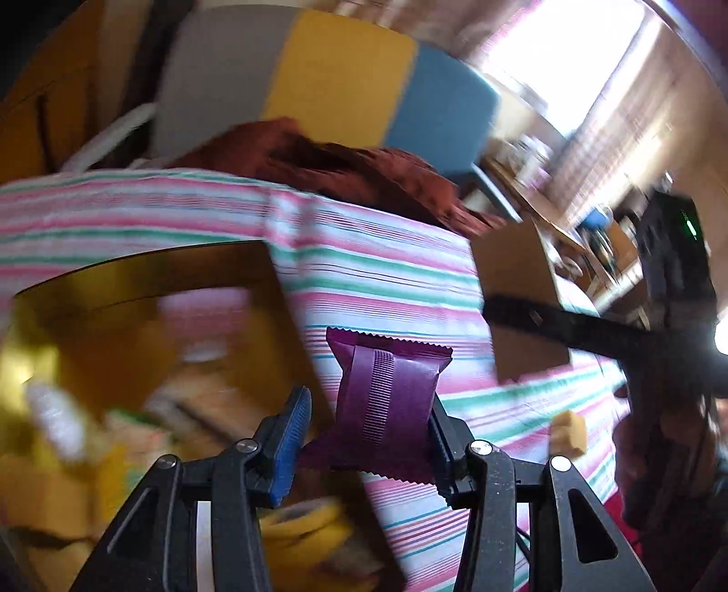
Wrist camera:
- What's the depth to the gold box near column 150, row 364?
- Estimated at 17.3 cm.
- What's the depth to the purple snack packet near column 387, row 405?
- Estimated at 9.2 cm.
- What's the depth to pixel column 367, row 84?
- Estimated at 60.6 cm.
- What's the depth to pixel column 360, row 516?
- Estimated at 13.8 cm.
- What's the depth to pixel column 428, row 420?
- Estimated at 9.1 cm.
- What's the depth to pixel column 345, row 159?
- Estimated at 45.6 cm.
